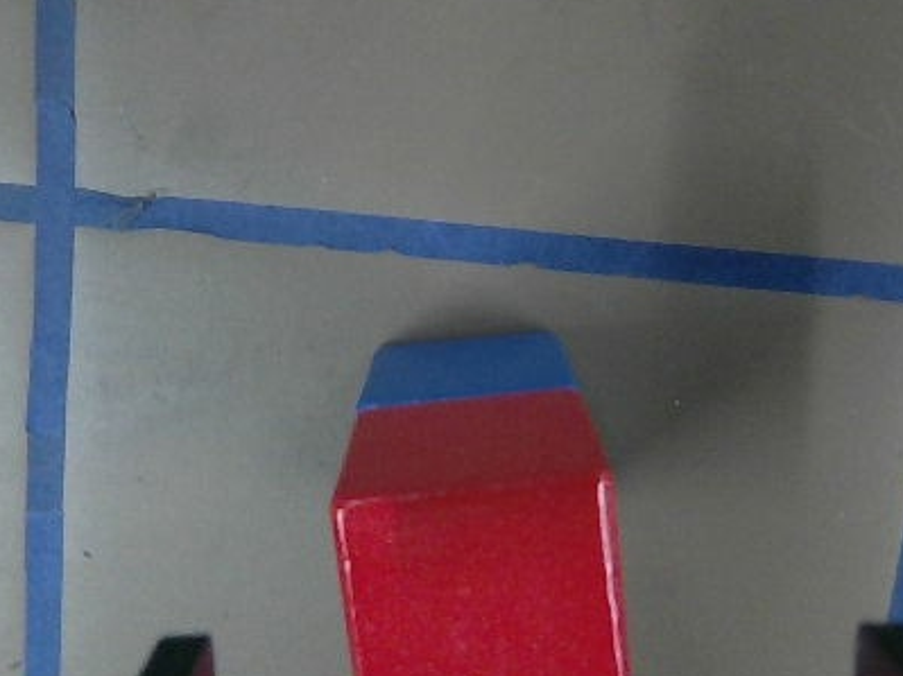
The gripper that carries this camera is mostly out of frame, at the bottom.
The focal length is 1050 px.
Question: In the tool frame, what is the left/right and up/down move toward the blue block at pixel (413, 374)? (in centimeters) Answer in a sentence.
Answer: The in-plane displacement from the gripper axis to the blue block at pixel (413, 374) amounts to 2.1cm left and 2.4cm up.

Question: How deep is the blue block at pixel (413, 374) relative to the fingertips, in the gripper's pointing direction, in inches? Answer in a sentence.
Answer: The fingertips would draw level with the blue block at pixel (413, 374) after a forward move of 3.6in.

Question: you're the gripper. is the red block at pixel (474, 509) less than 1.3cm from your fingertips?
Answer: no

